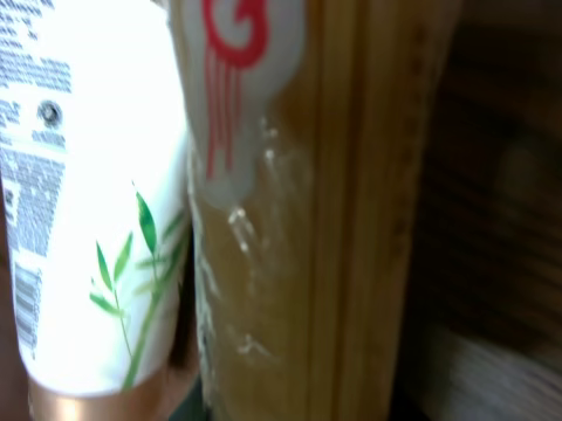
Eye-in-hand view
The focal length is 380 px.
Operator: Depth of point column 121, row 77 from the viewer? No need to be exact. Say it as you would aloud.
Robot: ten centimetres
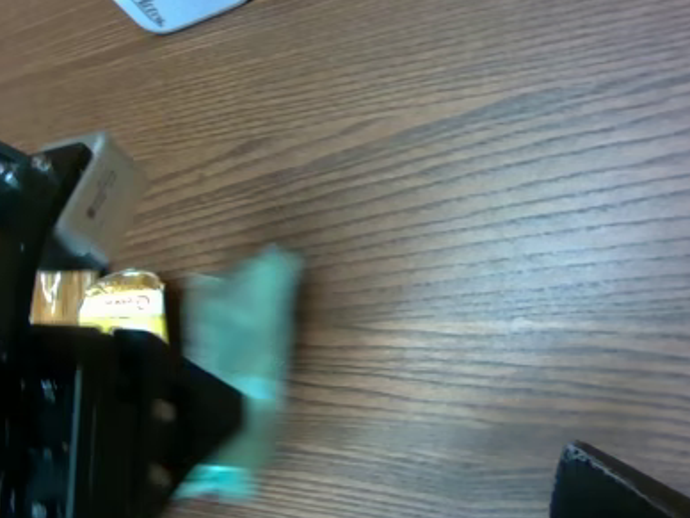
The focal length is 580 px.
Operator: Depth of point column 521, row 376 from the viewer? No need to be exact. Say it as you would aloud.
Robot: thirty centimetres
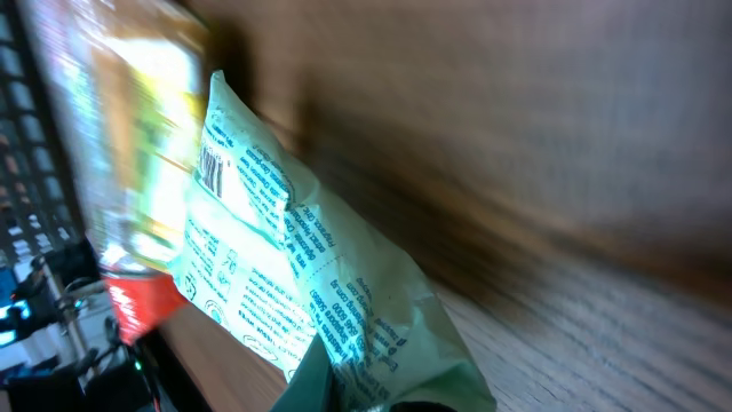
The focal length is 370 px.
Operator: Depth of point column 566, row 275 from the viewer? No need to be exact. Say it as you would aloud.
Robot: ten centimetres
